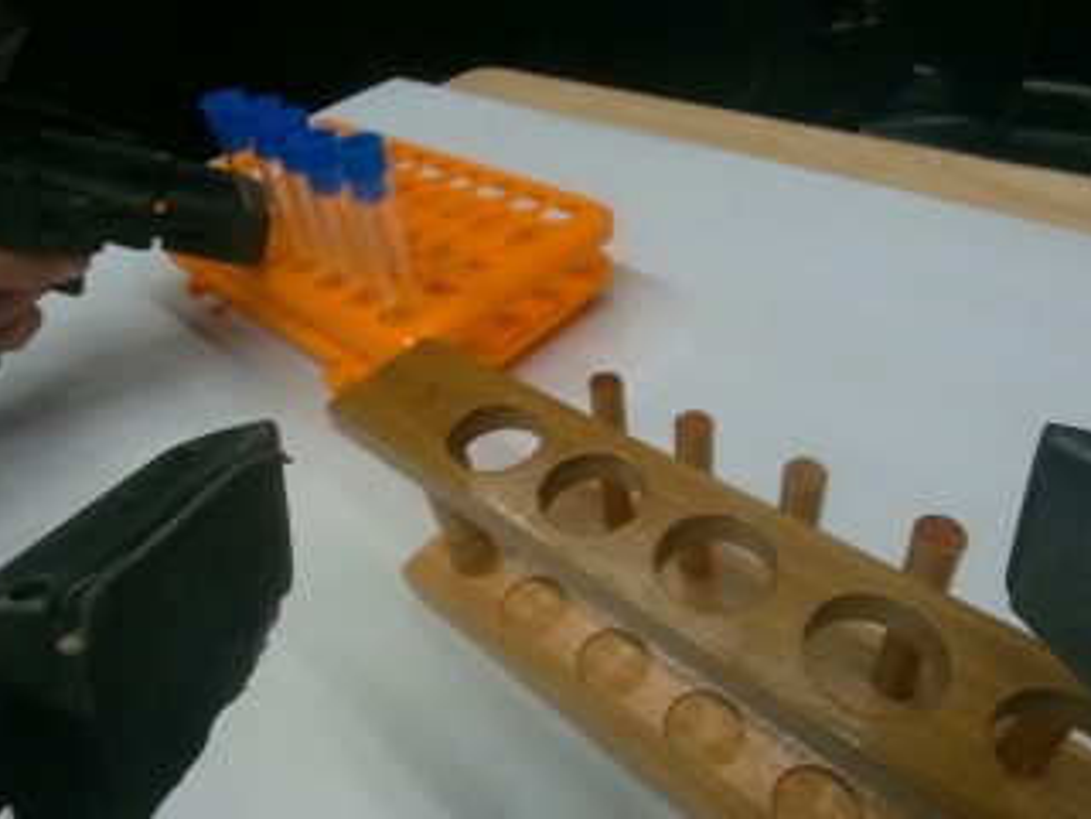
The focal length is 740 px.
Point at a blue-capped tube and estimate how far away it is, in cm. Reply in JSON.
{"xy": [325, 199], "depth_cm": 26.4}
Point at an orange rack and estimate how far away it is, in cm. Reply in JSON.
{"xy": [509, 237], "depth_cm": 32.2}
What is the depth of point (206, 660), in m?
0.070
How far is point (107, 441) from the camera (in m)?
0.326
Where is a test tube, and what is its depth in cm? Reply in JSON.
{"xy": [363, 151], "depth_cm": 23.4}
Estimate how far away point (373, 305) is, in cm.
29.0
